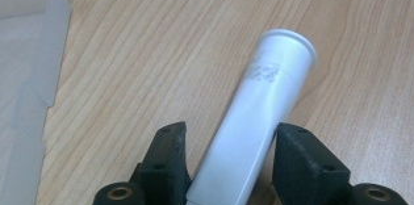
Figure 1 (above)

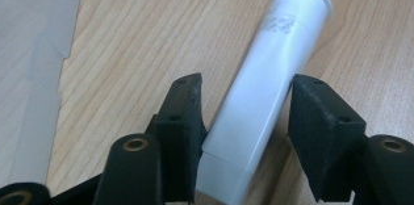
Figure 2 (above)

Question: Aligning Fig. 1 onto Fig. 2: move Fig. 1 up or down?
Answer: up

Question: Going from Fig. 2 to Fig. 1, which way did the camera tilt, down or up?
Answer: up

